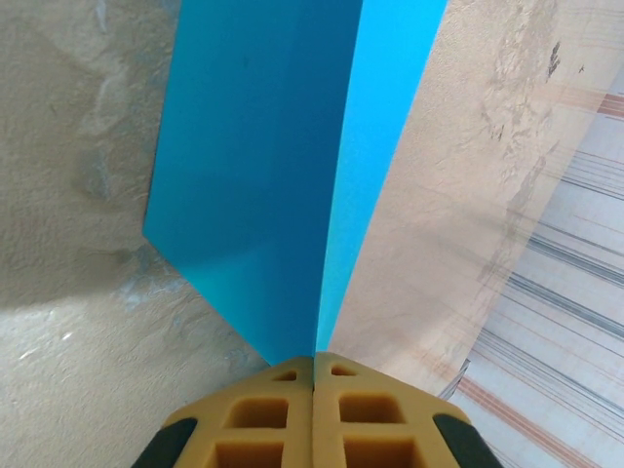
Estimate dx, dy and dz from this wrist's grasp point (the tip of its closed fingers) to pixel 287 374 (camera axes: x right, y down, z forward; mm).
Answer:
(-5, -4, -13)

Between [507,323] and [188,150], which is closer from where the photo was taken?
[188,150]

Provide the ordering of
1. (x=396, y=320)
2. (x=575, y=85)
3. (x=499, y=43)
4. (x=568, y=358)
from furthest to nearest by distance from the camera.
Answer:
1. (x=568, y=358)
2. (x=575, y=85)
3. (x=396, y=320)
4. (x=499, y=43)

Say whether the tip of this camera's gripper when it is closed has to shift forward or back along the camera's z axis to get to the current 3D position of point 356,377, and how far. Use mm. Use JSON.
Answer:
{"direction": "back", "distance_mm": 17}

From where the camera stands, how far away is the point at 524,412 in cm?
64.8

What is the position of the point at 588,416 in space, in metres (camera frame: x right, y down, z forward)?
(0.439, 0.290, 0.589)

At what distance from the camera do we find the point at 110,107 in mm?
73

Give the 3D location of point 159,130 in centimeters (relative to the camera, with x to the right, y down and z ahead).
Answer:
(-3.2, -2.2, 8.3)

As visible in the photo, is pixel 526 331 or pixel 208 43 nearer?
pixel 208 43

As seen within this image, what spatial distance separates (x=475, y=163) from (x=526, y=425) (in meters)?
0.616

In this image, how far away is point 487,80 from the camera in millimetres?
199

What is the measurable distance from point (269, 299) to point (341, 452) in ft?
0.124

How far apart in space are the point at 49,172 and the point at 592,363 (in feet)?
2.402

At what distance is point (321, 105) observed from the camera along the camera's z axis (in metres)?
0.067

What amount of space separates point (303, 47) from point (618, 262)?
0.661m

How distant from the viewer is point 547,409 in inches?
24.56

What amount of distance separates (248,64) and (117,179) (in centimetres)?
3.7

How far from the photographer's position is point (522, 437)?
65.6 centimetres

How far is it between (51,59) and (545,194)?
573 mm

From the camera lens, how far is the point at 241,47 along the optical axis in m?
0.069

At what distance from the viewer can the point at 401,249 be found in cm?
21.5

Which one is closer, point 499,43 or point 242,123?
point 242,123

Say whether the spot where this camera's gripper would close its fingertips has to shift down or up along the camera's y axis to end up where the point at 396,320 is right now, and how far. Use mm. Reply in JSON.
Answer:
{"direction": "down", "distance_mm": 28}

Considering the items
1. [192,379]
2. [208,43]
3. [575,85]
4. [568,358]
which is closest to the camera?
[208,43]

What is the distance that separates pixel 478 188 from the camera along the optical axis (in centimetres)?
27.1

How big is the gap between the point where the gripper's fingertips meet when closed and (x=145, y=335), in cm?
4.8

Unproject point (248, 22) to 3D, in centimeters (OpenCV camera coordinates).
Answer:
(-1.1, -3.7, 6.7)
